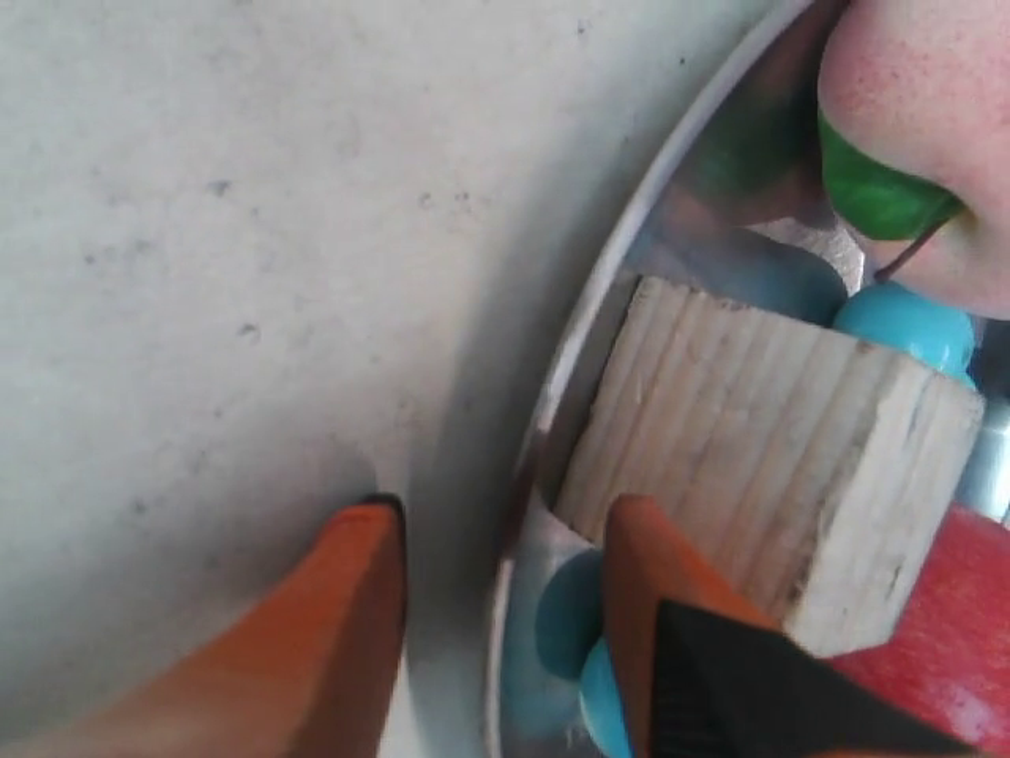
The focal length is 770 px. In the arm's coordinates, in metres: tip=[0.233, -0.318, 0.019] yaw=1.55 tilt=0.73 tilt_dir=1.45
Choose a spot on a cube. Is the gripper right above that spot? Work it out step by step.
Cube: pixel (758, 450)
Where the gripper would land: (495, 538)
Error right in the picture: about 0.035 m
Error up in the picture: about 0.013 m
Picture right, in the arm's axes = (cos(yaw), sin(yaw)) = (cos(1.55), sin(1.55)) = (0.021, 1.000)
Picture up, in the arm's axes = (-sin(yaw), cos(yaw)) = (-1.000, 0.021)
Move = error right * picture right + error up * picture up = 0.035 * (0.021, 1.000) + 0.013 * (-1.000, 0.021) = (-0.012, 0.035) m
Target = tip + move = (0.233, -0.318) + (-0.012, 0.035) = (0.221, -0.283) m
Length of the move = sqrt((-0.012)^2 + 0.035^2) = 0.037 m
Lined up (within 0.02 m)? 0.037 >= 0.02, so no
